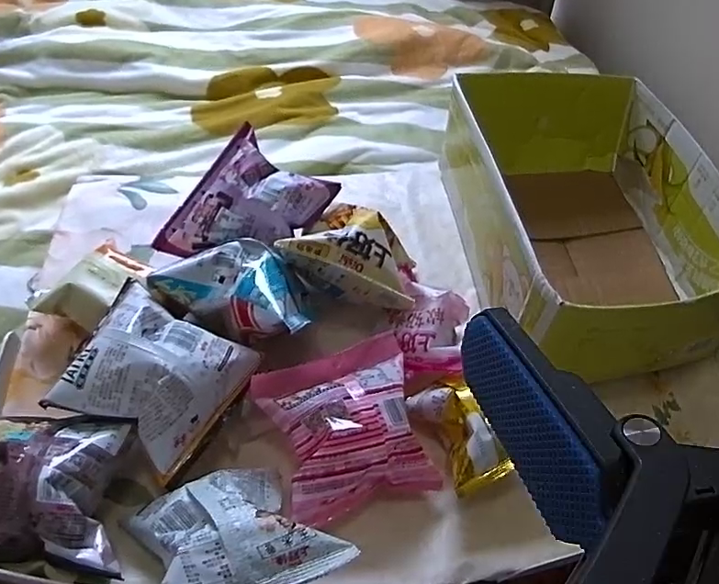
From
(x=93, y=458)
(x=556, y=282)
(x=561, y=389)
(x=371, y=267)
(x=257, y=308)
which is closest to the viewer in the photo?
(x=561, y=389)

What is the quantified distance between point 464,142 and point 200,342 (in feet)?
1.053

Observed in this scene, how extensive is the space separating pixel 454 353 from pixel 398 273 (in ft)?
0.273

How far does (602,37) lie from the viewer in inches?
54.06

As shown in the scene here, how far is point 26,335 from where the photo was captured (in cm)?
42.2

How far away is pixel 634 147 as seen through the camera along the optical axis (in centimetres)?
61.7

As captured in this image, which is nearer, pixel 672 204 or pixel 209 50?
pixel 672 204

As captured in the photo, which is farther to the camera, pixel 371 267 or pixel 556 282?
pixel 556 282

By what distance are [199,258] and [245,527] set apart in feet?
0.669

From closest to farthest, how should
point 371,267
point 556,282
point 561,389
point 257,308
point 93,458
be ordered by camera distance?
1. point 561,389
2. point 93,458
3. point 257,308
4. point 371,267
5. point 556,282

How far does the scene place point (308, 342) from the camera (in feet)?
1.544

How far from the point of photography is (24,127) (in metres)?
0.858

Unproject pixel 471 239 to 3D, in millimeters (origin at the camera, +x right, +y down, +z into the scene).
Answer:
(110, -48, 547)

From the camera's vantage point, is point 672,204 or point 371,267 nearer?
point 371,267

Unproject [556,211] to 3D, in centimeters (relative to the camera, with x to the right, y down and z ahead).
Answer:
(23.2, -8.1, 62.7)

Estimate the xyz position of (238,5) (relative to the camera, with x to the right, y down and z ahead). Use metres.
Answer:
(-0.273, -0.676, 1.192)

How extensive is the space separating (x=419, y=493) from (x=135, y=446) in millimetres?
212

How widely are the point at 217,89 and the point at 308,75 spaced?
0.186m

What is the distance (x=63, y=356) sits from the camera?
42.7 cm

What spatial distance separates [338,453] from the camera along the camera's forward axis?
1.203 feet

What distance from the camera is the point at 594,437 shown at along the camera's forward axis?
88 mm

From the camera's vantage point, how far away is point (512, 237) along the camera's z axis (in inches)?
17.07

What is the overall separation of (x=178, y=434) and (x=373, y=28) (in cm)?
104.3
